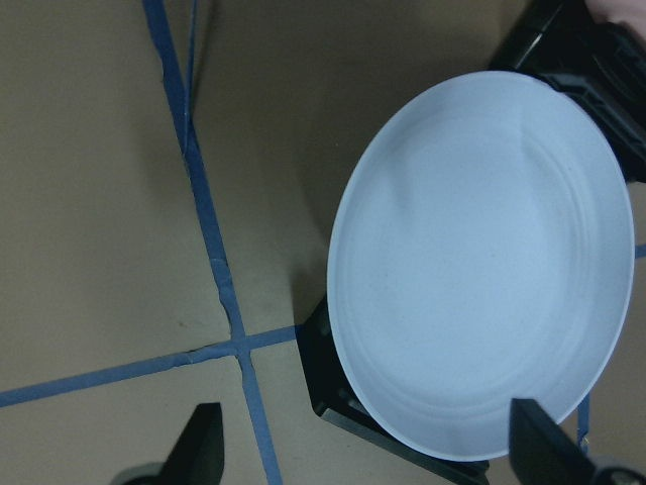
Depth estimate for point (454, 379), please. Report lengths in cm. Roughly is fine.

around 27 cm

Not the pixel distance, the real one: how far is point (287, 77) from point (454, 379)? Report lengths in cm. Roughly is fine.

around 19 cm

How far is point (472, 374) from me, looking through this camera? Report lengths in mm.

around 274 mm

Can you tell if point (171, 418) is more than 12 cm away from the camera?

yes

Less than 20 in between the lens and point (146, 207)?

yes

